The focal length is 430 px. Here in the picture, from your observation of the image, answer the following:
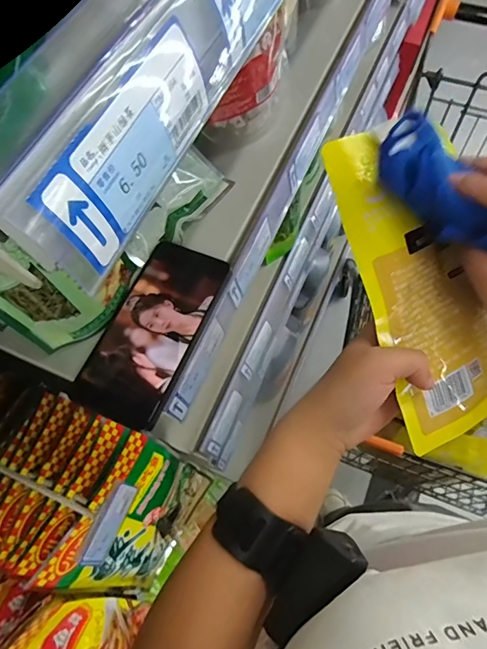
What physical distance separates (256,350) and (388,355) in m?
0.396

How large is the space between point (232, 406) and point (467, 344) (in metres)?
0.380

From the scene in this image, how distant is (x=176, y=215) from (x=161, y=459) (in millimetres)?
324

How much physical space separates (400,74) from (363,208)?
124.7 cm

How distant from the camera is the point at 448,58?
2.540 ft

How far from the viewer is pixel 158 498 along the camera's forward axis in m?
0.586

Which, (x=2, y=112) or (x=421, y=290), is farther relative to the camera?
(x=421, y=290)

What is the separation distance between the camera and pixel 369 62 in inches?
35.00

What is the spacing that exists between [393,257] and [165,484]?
0.466m

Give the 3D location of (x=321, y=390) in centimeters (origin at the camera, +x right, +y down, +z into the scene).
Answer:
(5.2, 4.3, 28.1)

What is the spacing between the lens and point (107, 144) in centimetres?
14.5

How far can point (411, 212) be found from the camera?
10.84 inches

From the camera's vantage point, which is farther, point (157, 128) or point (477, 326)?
point (477, 326)

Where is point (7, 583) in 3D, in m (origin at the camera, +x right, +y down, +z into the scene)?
(-0.261, 0.286, 0.470)

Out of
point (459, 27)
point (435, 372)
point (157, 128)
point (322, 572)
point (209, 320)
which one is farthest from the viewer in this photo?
point (459, 27)

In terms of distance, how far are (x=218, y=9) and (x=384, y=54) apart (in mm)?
923

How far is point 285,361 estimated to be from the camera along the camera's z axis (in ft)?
3.558

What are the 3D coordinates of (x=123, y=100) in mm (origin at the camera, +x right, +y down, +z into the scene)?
(-42, -78, 148)

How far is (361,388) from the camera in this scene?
0.276 meters

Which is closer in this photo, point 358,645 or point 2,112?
point 2,112

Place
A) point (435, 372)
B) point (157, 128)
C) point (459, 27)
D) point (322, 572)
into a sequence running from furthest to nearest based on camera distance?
point (459, 27), point (435, 372), point (322, 572), point (157, 128)

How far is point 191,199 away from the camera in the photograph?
1.380 ft

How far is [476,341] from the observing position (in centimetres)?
31.2
